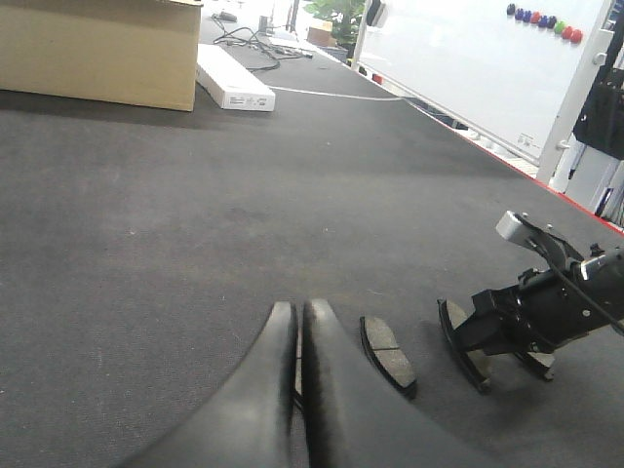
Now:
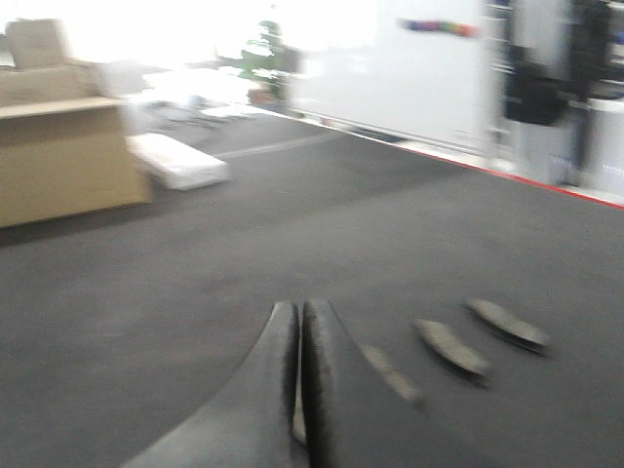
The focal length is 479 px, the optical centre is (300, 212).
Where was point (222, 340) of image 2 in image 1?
[238, 271]
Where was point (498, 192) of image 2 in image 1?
[545, 208]
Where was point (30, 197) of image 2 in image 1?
[82, 73]
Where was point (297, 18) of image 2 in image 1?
out of view
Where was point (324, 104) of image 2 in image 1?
[390, 66]
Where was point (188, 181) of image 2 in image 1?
[235, 104]
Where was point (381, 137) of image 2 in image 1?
[439, 117]
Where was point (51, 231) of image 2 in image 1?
[93, 113]
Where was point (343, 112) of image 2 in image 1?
[408, 80]
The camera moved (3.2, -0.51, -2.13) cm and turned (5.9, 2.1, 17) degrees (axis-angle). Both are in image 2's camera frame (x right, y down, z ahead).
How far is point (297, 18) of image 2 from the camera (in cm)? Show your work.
Same point in image 1: out of view, so can't triangulate
Estimated depth ≈ 200.4 cm
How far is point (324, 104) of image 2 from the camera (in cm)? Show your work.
Same point in image 1: (390, 66)
Lens distortion: small
Without the rotation = (390, 66) rotated by (-5.9, -2.1, -17) degrees = (332, 102)
Parallax in x = 332 − 324 = 8 px, too small to triangulate
Estimated depth ≈ 195.2 cm
